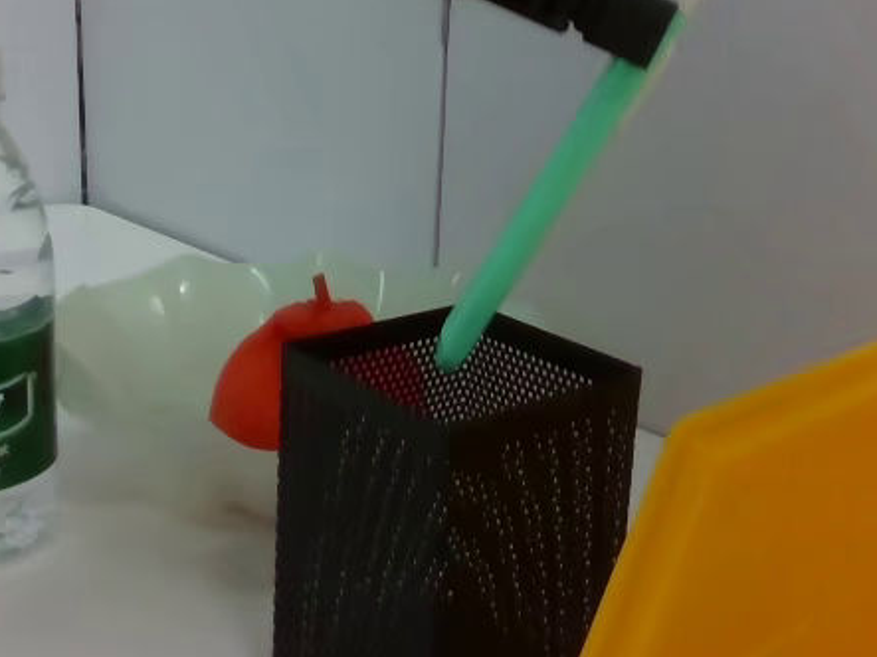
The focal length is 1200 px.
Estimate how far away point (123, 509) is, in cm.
46.2
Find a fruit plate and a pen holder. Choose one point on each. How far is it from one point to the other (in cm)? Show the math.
Fruit plate: pixel (147, 339), depth: about 55.1 cm
Pen holder: pixel (456, 501), depth: about 28.6 cm
Offset in the image plane: about 14.4 cm
Depth offset = 55.1 - 28.6 = 26.5 cm
Total distance = sqrt(offset in the image plane^2 + depth offset^2) = sqrt(14.4^2 + 26.5^2) = 30.2 cm
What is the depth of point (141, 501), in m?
0.468
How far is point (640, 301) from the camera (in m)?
0.553
